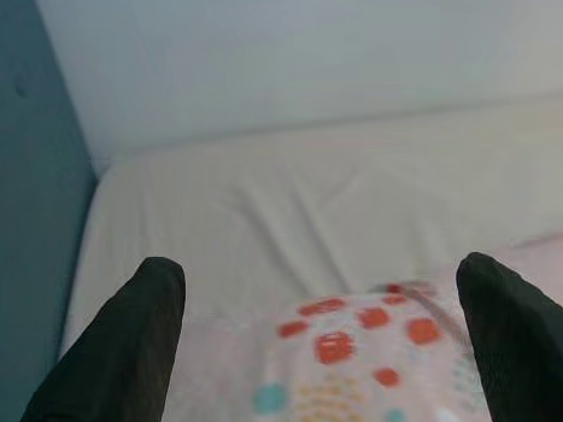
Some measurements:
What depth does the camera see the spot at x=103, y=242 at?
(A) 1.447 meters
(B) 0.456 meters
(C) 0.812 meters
C
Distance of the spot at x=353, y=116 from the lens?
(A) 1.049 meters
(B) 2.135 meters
A
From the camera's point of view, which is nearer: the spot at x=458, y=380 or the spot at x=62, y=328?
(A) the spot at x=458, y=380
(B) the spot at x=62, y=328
A
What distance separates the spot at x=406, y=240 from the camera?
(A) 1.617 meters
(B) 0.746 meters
B
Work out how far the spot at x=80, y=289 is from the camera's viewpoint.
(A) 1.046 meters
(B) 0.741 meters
B
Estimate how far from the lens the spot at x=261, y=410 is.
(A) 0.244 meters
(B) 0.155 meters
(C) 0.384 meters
C
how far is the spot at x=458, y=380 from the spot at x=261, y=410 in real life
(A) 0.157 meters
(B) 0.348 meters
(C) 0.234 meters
A
